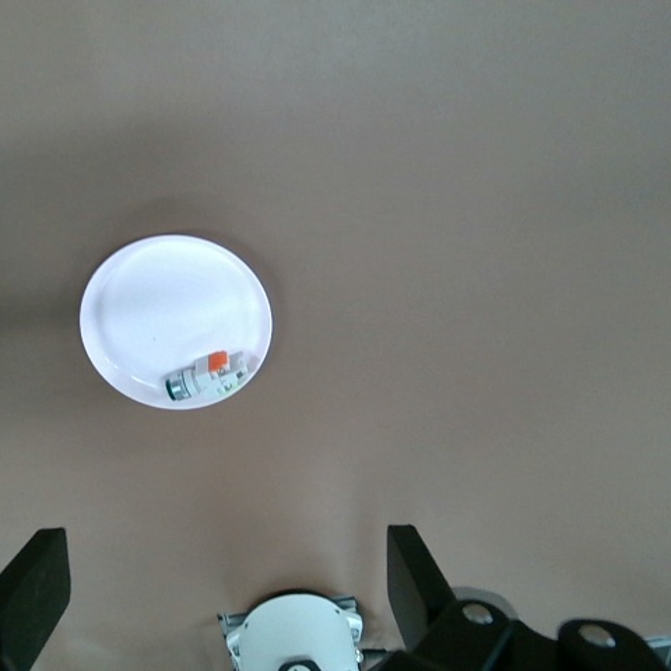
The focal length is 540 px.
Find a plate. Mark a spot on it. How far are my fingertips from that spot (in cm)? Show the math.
Where the fingertips would meet: pixel (227, 534), depth ≈ 16.4 cm
Plate: pixel (171, 301), depth ≈ 52.6 cm
Ahead = object depth − fingertip depth = 52.6 − 16.4 = 36.2 cm
Right of the fingertips ≈ -7.8 cm
Down from the fingertips ≈ -9.5 cm
Distance = √(ahead² + right² + down²) = √(36.2² + (-7.8)² + (-9.5)²) = 38.2 cm
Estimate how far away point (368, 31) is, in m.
0.440
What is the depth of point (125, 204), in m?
0.487
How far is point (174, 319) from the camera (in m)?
0.534
